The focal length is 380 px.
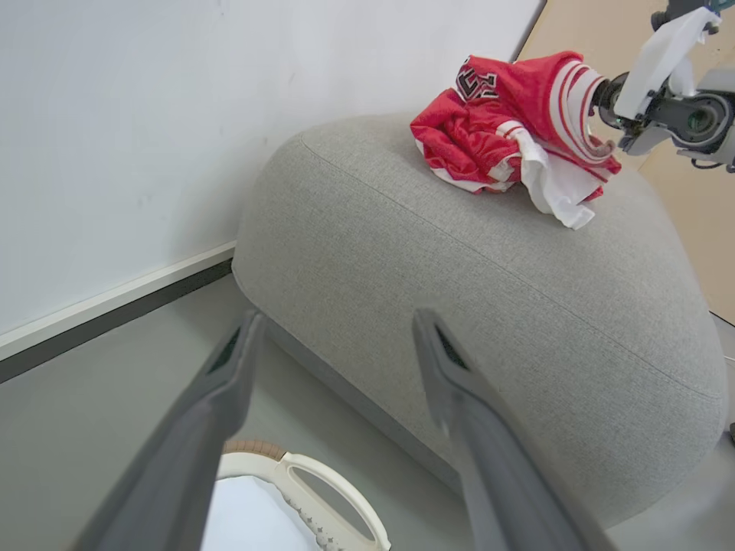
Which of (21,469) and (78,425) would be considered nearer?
(21,469)

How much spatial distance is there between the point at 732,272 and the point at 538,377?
1.479 meters

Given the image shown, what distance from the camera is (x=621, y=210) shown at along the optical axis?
0.524 metres

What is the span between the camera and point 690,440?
33.4 centimetres

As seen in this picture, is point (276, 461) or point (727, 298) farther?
point (727, 298)

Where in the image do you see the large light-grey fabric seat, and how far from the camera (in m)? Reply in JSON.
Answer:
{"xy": [488, 291], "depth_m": 0.364}

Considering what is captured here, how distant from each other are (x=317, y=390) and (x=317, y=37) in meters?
0.527

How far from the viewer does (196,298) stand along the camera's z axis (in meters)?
0.613

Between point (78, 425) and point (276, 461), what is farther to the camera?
point (78, 425)

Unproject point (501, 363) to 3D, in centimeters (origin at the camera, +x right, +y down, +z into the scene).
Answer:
(12.6, 8.4, 36.4)

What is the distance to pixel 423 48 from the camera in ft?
2.723

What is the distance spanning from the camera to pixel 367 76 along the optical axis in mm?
713

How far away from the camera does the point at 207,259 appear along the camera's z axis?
23.68 inches

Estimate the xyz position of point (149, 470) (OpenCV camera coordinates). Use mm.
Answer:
(-36, 32, 56)

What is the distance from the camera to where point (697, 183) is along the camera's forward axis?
1315mm

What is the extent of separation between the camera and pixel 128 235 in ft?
1.471

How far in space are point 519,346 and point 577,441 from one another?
0.336ft

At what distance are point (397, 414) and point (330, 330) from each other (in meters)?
0.129
